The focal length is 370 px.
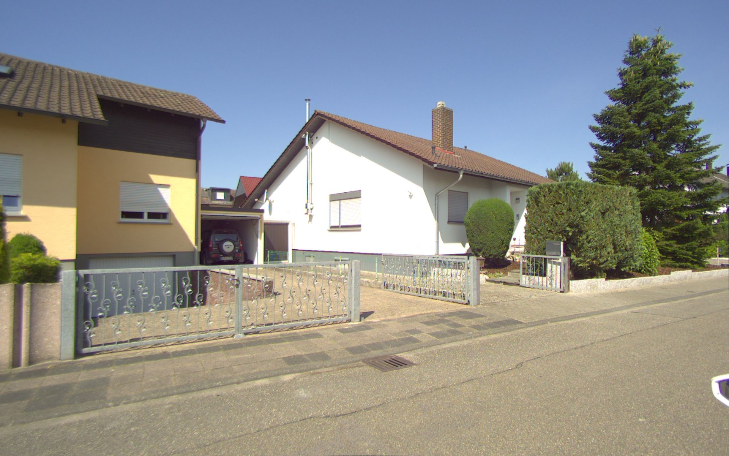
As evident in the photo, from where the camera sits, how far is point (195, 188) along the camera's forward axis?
13671 mm

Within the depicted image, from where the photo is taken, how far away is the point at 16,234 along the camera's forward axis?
22.6 ft

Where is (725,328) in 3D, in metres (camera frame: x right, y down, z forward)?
(5.65, 1.48, 5.90)

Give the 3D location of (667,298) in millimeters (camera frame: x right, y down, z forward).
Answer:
(7123, 1543, 8863)

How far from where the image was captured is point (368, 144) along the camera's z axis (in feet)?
51.9

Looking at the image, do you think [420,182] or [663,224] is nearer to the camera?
[420,182]

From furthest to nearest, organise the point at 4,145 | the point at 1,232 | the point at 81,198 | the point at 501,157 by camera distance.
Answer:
1. the point at 501,157
2. the point at 81,198
3. the point at 4,145
4. the point at 1,232

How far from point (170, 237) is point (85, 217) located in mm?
2494

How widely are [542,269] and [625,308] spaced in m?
4.63

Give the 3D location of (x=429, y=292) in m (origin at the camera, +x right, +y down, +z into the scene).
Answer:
(1.45, 1.38, 8.68)

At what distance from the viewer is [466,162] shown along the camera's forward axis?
13475mm

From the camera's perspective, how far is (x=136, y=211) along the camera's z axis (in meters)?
12.6

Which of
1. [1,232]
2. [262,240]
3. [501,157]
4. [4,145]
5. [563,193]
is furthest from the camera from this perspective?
[501,157]

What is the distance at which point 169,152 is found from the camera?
1315 centimetres

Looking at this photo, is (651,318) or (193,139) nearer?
(651,318)

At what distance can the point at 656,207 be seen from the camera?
55.2ft

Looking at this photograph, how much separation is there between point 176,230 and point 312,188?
7.45 meters

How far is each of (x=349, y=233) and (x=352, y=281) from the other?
10396 millimetres

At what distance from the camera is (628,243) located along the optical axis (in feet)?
38.1

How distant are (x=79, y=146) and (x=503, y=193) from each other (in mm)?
15429

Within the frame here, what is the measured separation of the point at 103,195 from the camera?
1193 cm

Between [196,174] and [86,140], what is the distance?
130 inches

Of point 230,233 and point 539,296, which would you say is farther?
point 230,233
